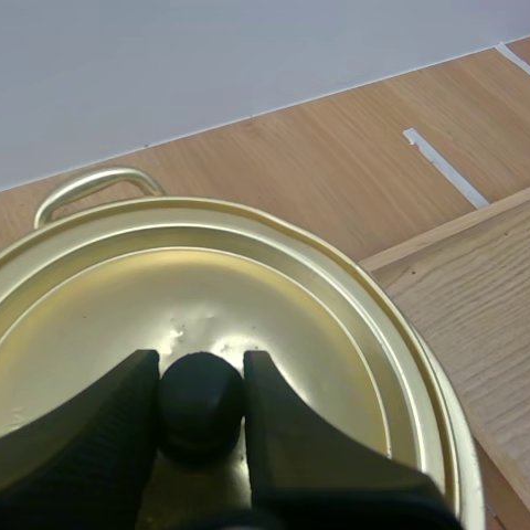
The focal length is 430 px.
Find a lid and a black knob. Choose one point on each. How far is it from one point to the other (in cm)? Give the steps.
Lid: at (178, 276), depth ~ 14.9 cm
Black knob: at (200, 403), depth ~ 10.5 cm
Difference across the image ~ 3.2 cm
Depth difference = 14.9 - 10.5 = 4.4 cm
Straight-line distance = sqrt(difference across the image**2 + depth difference**2) = sqrt(3.2**2 + 4.4**2) = 5.4 cm
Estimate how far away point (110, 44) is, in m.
0.219
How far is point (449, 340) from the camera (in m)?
0.222
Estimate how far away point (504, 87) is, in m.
0.348
